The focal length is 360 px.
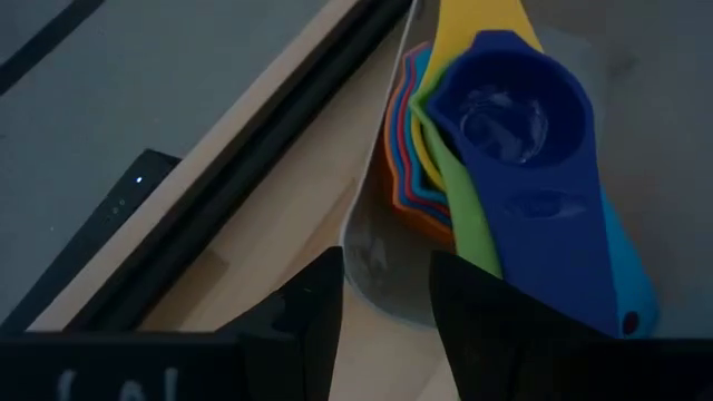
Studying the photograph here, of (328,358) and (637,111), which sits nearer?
(328,358)

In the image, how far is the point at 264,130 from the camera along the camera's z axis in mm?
195

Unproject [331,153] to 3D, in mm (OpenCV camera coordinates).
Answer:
(-16, -29, 204)

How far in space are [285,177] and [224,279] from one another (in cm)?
6.3

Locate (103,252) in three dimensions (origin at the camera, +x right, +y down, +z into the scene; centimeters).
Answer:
(-12.6, 2.4, 17.6)

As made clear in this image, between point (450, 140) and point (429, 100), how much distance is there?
16 mm

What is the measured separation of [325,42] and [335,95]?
30 mm

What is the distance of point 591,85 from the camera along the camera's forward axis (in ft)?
0.72

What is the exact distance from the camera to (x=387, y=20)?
0.22m

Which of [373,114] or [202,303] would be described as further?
[373,114]

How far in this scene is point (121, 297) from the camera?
6.70 inches

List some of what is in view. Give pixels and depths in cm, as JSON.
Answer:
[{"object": "dark rail", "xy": [256, 167], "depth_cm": 19.3}]

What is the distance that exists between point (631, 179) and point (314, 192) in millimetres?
185

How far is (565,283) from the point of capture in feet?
0.36

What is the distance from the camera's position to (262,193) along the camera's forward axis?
197 millimetres

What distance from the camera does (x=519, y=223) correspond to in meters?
0.11

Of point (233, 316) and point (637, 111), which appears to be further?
point (637, 111)

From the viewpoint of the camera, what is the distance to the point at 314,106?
0.668ft
